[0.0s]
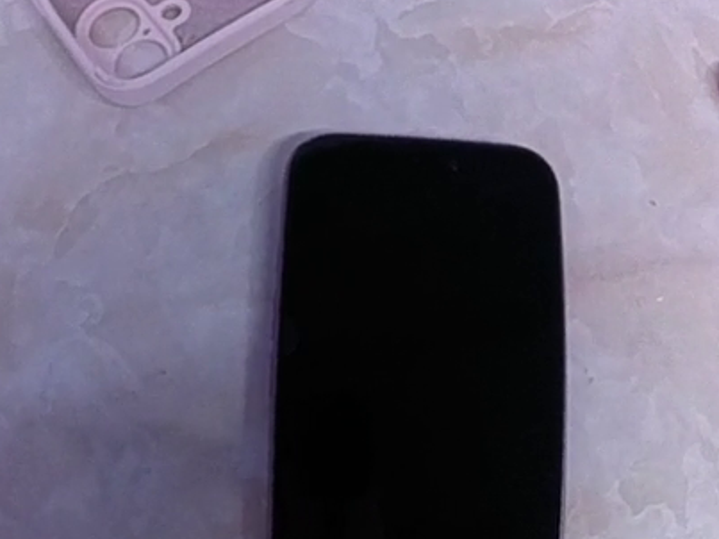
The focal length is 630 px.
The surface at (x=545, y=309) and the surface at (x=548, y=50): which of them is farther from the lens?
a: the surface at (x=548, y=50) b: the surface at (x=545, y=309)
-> a
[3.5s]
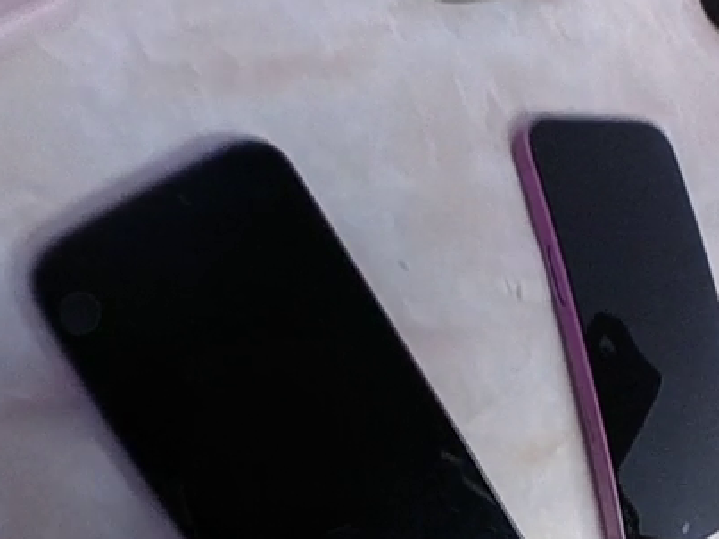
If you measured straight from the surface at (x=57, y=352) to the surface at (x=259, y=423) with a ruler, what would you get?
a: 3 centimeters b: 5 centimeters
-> b
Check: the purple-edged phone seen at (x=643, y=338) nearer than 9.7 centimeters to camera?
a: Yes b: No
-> b
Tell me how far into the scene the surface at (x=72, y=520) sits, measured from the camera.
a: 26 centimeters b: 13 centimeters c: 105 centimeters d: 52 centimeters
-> b
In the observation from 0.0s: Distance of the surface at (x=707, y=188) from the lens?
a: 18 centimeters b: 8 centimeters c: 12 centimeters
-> a
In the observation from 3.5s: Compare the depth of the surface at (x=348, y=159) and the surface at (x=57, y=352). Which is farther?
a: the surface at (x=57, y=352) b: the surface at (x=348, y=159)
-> b
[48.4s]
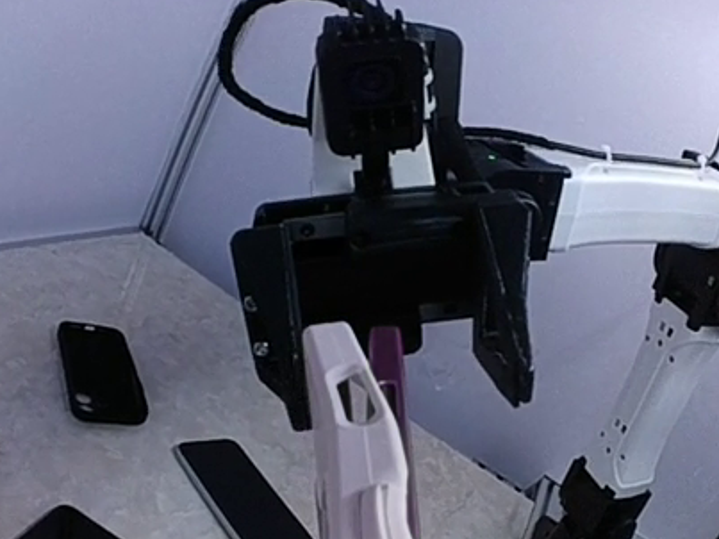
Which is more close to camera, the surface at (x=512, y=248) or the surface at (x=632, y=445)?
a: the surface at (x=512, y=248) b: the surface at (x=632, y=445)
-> a
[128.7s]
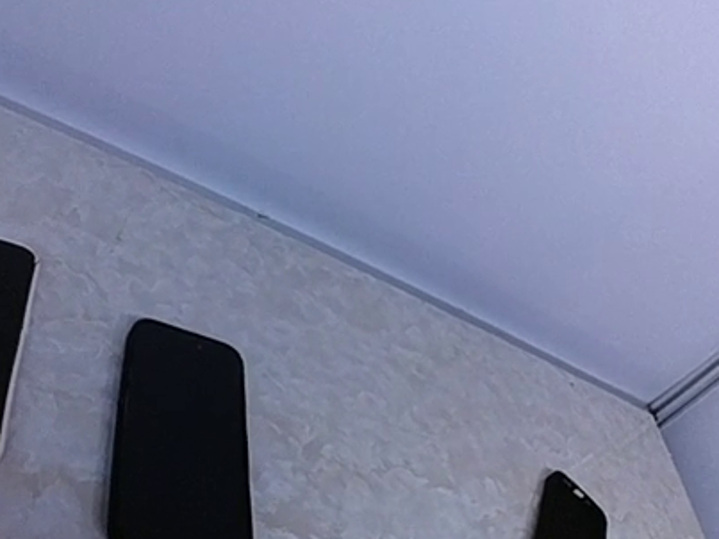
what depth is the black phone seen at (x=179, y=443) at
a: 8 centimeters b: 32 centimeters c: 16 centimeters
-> b
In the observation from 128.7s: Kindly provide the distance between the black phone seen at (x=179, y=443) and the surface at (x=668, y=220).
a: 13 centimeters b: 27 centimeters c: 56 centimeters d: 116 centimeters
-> c
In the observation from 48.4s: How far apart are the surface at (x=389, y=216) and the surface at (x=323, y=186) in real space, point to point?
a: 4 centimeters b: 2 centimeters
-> a
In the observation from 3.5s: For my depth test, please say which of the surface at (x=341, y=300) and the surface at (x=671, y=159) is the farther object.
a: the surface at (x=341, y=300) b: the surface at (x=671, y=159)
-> b
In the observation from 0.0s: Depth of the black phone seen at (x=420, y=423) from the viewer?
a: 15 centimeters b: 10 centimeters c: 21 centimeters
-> a
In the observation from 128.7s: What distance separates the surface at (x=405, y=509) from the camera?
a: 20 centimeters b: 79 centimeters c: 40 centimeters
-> c
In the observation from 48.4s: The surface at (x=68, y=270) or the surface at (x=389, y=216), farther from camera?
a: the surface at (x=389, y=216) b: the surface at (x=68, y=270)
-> b
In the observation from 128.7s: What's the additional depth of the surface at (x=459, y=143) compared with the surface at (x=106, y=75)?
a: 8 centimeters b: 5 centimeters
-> a
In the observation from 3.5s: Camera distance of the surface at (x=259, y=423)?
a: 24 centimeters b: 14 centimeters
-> b
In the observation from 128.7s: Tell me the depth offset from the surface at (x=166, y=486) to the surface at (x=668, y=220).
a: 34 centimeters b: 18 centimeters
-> a
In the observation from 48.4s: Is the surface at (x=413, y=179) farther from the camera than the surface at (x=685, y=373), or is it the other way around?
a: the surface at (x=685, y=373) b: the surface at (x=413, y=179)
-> a
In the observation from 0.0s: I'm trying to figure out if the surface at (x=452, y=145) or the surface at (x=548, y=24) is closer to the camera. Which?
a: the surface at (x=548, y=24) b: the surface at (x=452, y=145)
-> b
